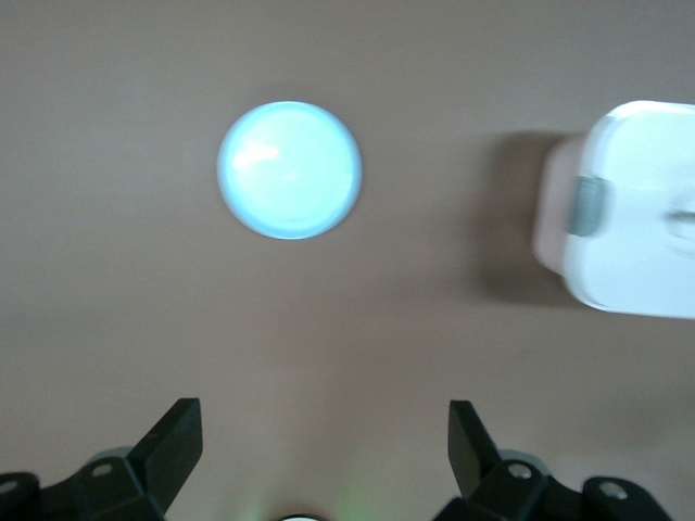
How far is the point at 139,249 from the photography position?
606 mm

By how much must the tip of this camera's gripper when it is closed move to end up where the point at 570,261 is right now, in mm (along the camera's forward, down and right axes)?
(323, -67, 266)

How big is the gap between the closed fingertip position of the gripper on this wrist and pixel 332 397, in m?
0.526

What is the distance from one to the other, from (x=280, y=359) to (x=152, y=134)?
374mm

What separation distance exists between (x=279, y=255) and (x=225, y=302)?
0.109 m

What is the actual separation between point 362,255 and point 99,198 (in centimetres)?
38.2

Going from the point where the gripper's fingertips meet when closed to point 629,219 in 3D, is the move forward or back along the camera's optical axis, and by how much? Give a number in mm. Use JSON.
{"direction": "forward", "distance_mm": 309}

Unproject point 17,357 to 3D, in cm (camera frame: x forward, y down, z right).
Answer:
(63.0, 14.0, -50.3)

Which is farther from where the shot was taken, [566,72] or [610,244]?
[566,72]

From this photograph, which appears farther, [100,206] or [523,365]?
[523,365]

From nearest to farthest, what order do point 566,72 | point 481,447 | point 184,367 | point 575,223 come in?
point 481,447 < point 575,223 < point 566,72 < point 184,367

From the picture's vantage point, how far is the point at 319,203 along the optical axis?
23.64 inches

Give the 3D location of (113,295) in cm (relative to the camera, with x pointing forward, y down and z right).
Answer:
(61.8, 4.5, -35.1)

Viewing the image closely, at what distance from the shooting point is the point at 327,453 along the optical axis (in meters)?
0.688

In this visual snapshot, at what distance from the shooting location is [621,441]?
28.03 inches

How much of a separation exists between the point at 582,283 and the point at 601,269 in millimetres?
26

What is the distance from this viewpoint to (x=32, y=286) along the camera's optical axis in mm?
609

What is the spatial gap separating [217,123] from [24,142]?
10.39 inches

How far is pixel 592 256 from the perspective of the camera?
48.0 centimetres

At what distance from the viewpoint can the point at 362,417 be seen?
678 mm

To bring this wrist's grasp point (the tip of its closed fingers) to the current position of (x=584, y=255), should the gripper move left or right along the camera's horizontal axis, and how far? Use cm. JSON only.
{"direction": "right", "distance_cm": 27.8}

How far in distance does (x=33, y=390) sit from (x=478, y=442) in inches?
29.67

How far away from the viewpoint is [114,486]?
0.321 feet

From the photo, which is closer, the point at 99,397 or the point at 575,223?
the point at 575,223

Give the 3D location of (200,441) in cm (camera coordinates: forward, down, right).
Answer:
(15.4, 6.5, -5.5)

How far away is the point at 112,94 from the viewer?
56.2cm

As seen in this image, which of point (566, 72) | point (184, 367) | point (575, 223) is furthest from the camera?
point (184, 367)
